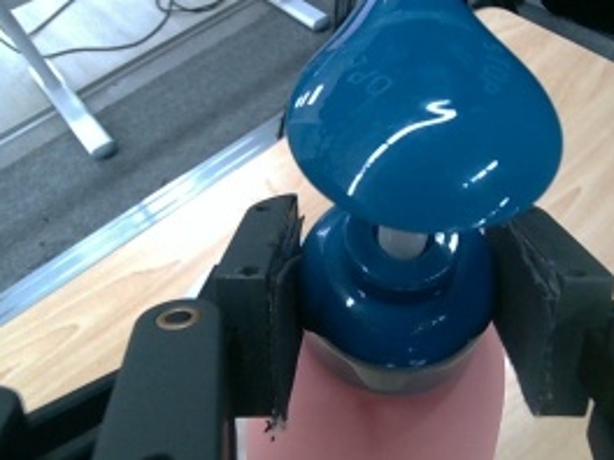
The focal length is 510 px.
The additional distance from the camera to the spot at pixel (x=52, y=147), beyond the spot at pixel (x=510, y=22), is 98.5 cm.
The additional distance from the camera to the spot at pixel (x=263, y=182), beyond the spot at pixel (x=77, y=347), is 6.0 cm.
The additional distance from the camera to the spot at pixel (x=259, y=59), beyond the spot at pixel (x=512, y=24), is 106.7 cm.
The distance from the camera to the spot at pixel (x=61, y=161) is 145.3 cm.
